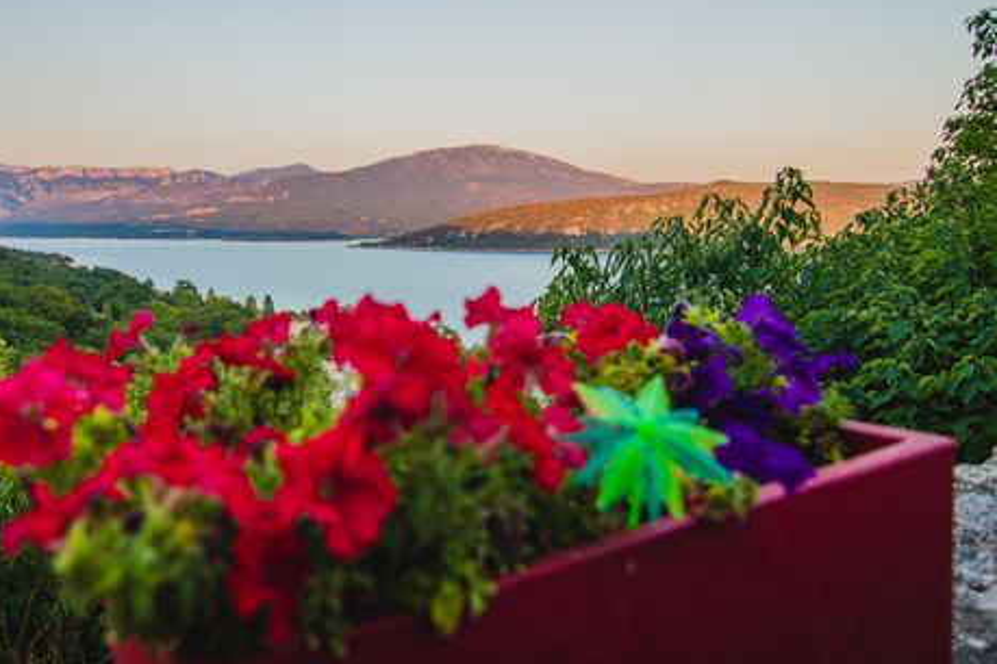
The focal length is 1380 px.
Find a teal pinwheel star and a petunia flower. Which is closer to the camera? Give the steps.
Teal pinwheel star: pixel (644, 450), depth ≈ 81.7 cm
Petunia flower: pixel (339, 489), depth ≈ 68.7 cm
Compare the depths: 68.7 < 81.7
Closer to the camera: petunia flower
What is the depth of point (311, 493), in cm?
68.0
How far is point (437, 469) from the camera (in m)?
0.71
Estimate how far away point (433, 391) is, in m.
0.74
